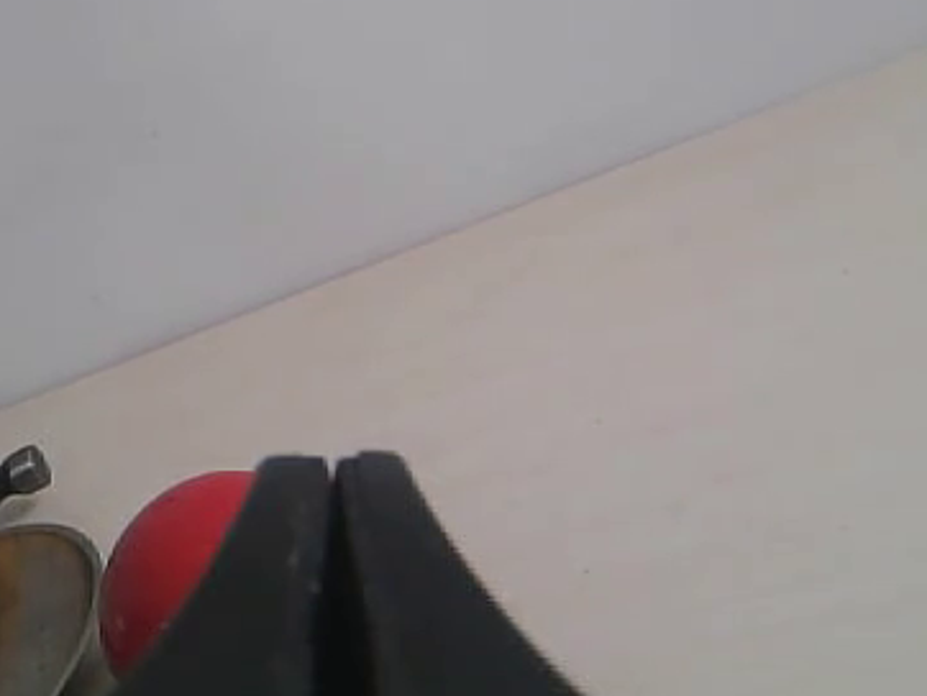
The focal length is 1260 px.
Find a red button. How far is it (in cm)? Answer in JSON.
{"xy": [172, 566], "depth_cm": 43.5}
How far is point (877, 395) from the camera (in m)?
0.44
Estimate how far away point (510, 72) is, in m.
0.67
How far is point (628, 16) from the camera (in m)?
0.64
